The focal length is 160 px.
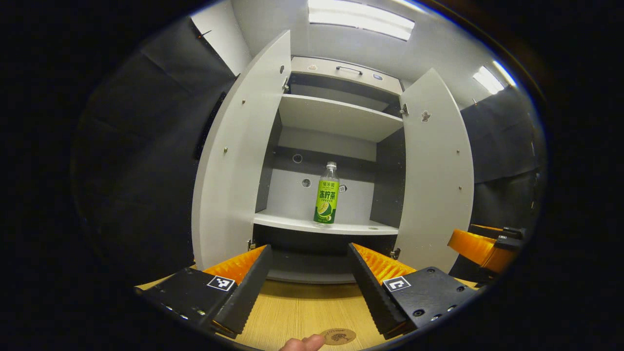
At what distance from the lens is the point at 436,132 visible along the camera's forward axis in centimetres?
32.0

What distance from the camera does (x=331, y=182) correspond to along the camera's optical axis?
43.0 cm

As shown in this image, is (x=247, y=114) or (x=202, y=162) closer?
(x=202, y=162)

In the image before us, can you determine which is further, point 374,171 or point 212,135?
point 374,171

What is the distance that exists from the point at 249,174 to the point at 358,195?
54.3 centimetres

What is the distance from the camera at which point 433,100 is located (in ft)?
1.007

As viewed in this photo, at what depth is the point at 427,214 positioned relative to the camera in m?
0.331

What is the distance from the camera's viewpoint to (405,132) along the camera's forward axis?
48.0 centimetres

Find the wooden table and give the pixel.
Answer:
[302, 312]

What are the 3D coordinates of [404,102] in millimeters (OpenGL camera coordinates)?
(343, 330, -466)

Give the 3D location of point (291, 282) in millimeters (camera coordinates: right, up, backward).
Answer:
(-72, -354, -373)

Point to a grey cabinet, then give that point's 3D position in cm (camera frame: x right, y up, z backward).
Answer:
[336,117], at (8.1, 26.6, -56.2)

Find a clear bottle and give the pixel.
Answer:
(327, 195)

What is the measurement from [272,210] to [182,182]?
0.599 meters

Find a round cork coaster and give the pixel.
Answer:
[339,335]

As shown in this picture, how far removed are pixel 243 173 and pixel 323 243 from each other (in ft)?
1.761

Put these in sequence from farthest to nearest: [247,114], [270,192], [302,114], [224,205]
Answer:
[270,192] → [302,114] → [247,114] → [224,205]

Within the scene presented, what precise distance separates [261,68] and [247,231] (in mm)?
398

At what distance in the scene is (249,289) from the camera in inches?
2.91

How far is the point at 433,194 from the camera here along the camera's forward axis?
324mm

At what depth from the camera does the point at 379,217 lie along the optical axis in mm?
619
